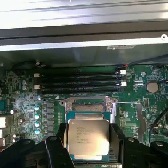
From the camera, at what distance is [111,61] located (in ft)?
0.81

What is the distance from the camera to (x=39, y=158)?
0.308 feet

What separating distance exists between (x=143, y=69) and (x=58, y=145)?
9.17 inches

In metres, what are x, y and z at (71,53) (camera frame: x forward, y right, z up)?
(0.193, -0.016, 0.039)

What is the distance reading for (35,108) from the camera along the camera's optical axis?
265 millimetres

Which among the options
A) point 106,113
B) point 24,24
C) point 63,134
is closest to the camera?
point 63,134

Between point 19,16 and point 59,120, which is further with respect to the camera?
point 19,16

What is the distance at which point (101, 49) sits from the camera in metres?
0.18

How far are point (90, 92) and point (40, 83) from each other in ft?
0.30

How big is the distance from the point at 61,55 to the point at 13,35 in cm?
8.4

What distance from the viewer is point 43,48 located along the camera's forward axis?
0.12 meters

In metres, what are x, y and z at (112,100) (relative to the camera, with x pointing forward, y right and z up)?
(0.274, 0.052, -0.029)

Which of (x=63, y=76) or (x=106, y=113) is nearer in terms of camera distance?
(x=106, y=113)

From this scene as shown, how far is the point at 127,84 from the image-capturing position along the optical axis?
0.28 metres

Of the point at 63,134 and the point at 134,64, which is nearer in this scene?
the point at 63,134

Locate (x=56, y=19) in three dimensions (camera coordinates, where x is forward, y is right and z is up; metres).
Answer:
(0.304, -0.055, 0.132)

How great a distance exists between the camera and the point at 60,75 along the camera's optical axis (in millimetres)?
277

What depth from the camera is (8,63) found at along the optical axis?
0.22 meters

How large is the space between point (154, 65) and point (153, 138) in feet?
0.43

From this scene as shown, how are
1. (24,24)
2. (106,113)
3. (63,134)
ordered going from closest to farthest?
(63,134) < (106,113) < (24,24)

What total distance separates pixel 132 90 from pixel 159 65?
65 mm

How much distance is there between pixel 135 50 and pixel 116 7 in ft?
0.53

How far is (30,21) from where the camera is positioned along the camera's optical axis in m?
0.30
